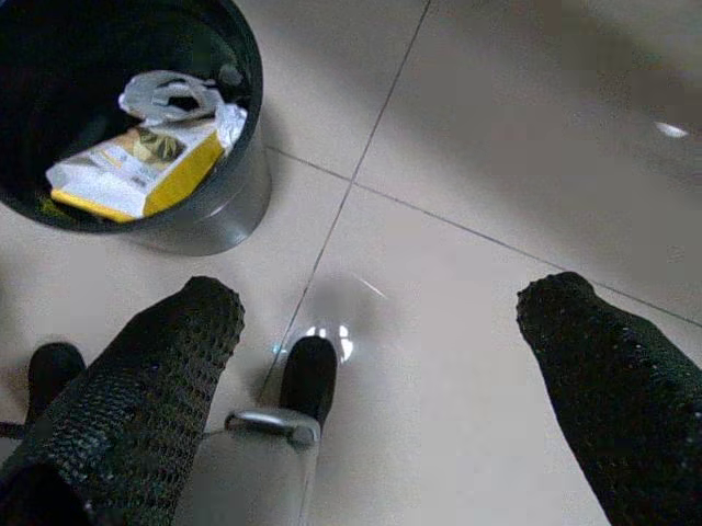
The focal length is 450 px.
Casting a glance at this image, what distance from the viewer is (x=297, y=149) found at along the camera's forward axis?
2.097ft

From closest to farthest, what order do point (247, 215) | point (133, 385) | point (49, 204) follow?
point (133, 385) → point (49, 204) → point (247, 215)

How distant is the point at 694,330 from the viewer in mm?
636

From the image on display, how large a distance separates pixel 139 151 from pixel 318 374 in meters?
0.326

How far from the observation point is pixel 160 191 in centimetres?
44.9

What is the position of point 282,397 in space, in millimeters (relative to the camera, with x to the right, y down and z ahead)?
(-86, 175, 560)

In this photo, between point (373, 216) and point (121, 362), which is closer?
point (121, 362)

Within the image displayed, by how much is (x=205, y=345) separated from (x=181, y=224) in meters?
0.338

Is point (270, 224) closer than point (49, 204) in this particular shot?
No

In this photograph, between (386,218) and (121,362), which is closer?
(121,362)

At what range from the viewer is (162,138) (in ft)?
1.553

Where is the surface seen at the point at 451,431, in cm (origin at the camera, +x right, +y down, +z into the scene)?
(13.6, 23.2, 59.4)

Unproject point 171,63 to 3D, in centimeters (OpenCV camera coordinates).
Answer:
(-20.1, -22.1, 49.7)

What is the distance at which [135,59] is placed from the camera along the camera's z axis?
1.585 ft

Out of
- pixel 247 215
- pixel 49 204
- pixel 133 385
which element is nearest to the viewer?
pixel 133 385

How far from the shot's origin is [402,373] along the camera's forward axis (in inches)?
23.74

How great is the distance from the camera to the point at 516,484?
1.928ft

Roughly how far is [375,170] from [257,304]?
0.254m

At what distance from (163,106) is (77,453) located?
52.0 centimetres

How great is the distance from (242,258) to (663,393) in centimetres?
58.5

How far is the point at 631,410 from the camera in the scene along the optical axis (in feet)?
0.218

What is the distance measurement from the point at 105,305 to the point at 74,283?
5.2 centimetres

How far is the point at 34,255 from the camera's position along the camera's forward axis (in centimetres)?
59.6
